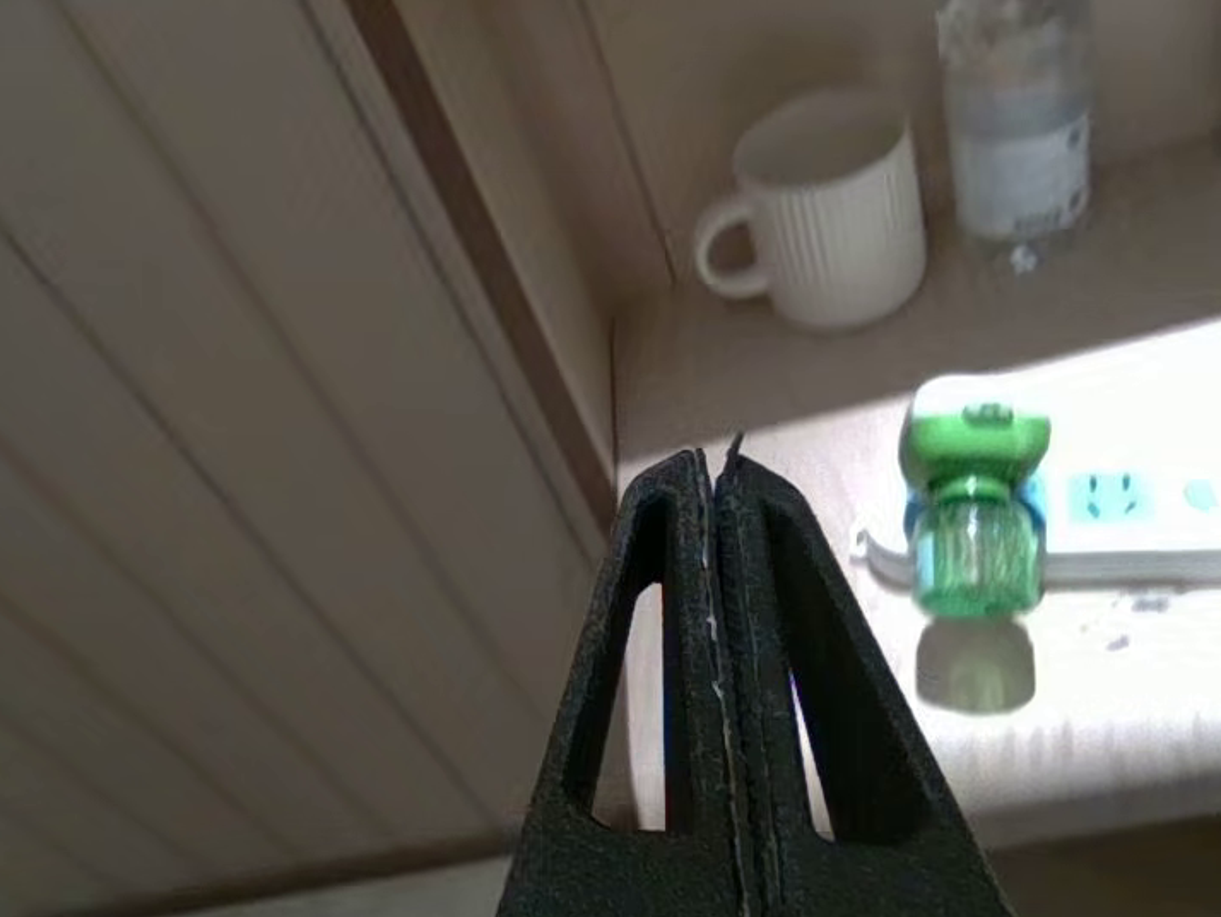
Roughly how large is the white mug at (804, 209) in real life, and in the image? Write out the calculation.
Physical span ≈ 12.0 cm
Edges: (791, 100), (818, 328)
Span in pixels = √((818 − 791)² + (328 − 100)²) = 230 px
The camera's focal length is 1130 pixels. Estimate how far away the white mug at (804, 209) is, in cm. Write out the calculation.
Distance from the camera = focal length × physical span ÷ span in pixels = 1130 × 12.0 ÷ 230 = 59.0 cm
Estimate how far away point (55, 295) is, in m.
0.752
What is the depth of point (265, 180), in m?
0.681
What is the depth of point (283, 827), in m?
1.331
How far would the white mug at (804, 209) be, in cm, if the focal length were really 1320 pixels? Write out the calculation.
Distance from the camera = focal length × physical span ÷ span in pixels = 1320 × 12.0 ÷ 230 = 68.9 cm
